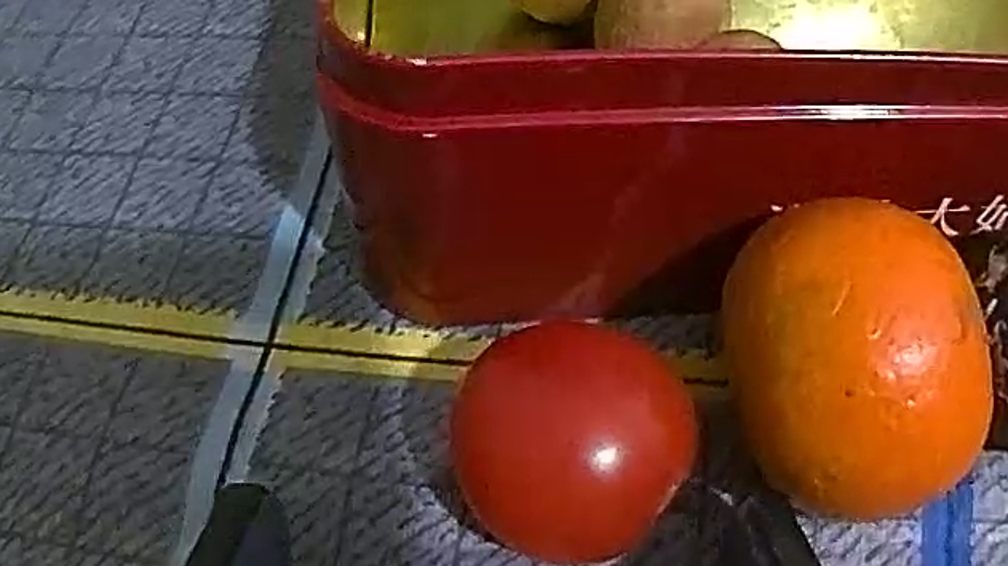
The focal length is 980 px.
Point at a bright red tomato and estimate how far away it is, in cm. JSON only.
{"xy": [571, 421], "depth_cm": 11.2}
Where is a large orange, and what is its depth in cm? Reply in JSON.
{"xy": [855, 318], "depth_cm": 10.6}
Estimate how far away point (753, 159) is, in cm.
12.2
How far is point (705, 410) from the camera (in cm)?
14.1
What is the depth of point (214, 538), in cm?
10.0
